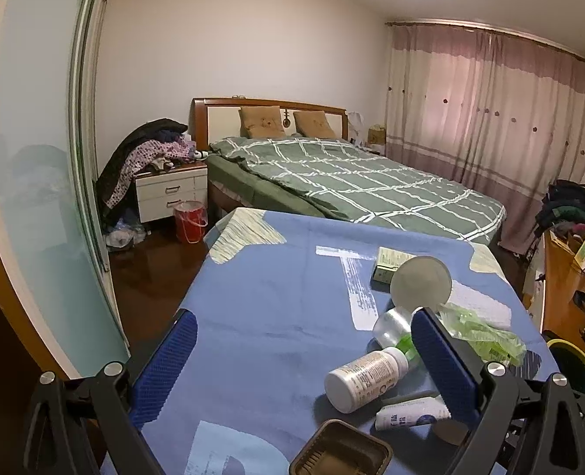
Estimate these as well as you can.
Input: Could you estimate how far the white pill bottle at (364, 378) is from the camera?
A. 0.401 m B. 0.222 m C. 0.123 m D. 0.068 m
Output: B
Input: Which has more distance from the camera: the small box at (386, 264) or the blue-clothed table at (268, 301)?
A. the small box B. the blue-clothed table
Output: A
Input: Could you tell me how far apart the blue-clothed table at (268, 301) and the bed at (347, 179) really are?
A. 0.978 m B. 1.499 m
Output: B
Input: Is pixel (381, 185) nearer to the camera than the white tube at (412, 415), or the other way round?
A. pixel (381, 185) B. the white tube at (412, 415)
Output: B
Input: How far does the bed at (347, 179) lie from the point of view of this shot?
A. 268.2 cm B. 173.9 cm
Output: B
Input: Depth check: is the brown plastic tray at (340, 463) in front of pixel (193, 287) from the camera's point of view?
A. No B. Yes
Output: B
